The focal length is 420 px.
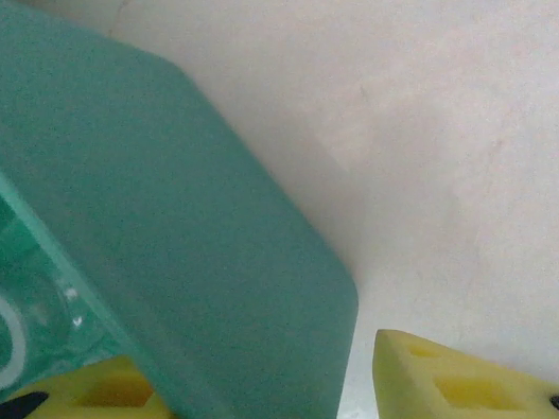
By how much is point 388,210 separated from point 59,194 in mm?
129

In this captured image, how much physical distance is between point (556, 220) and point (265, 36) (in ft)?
0.443

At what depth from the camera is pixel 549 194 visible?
0.496 ft

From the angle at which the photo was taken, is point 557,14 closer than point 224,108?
Yes

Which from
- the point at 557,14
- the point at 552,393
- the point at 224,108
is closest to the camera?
the point at 552,393

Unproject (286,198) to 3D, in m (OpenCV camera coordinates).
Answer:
(0.003, -0.005, 0.178)

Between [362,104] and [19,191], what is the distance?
13.2 cm

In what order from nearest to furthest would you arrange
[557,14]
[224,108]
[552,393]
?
[552,393] → [557,14] → [224,108]

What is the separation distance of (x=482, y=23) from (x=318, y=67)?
63 millimetres

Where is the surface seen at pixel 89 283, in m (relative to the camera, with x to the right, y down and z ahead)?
(-0.028, 0.011, 0.062)

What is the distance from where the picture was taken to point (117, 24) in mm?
191

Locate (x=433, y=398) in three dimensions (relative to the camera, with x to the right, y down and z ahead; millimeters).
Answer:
(23, 29, 62)

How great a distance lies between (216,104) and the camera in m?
0.183

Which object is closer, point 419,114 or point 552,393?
point 552,393

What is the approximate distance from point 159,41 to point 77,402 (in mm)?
162

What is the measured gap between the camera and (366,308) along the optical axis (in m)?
0.178

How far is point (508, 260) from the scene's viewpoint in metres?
0.159

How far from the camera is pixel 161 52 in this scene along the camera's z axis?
18.7cm

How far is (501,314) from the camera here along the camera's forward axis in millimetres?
163

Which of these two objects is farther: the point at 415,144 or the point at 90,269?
the point at 415,144

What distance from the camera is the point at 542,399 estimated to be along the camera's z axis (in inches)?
2.42

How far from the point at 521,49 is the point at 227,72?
0.115m

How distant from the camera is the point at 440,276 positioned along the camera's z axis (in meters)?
0.167
